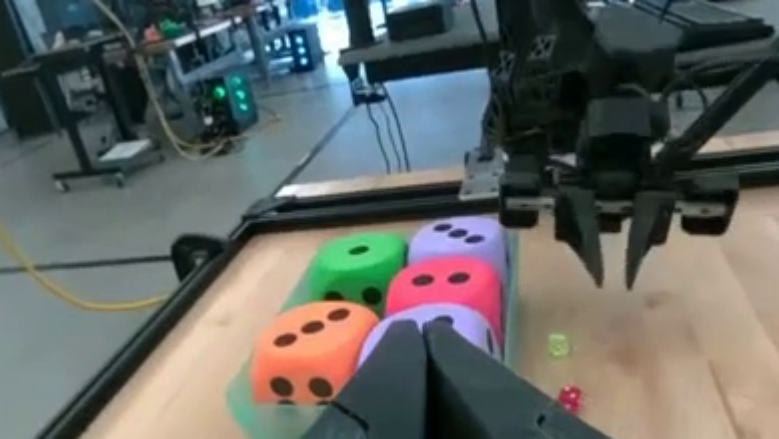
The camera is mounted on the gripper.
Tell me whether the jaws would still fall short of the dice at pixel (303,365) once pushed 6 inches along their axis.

yes

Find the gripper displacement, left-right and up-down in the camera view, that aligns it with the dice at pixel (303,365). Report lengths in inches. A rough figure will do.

2 to the left and 7 down

